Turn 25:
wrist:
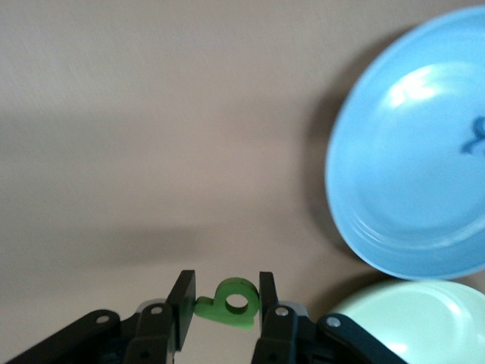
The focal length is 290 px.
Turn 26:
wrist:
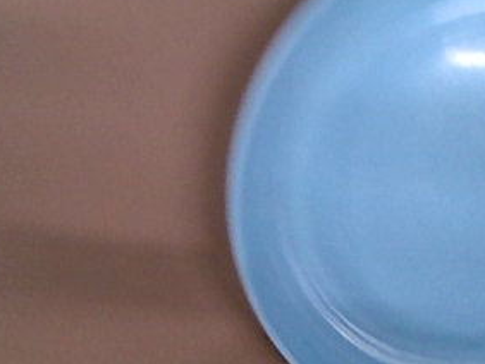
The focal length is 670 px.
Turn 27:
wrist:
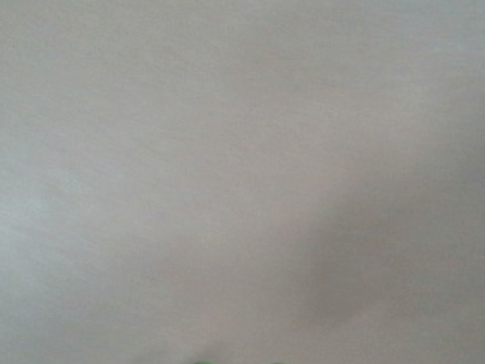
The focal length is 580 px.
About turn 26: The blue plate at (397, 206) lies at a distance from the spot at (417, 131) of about 0.029 metres.
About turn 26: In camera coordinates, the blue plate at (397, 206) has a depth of 0.252 metres.
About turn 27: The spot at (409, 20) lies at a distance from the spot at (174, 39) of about 0.083 metres.
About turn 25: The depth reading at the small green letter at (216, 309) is 0.150 metres.
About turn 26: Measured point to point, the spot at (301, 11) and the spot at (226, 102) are 0.044 metres apart.
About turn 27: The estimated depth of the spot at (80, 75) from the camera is 0.213 metres.
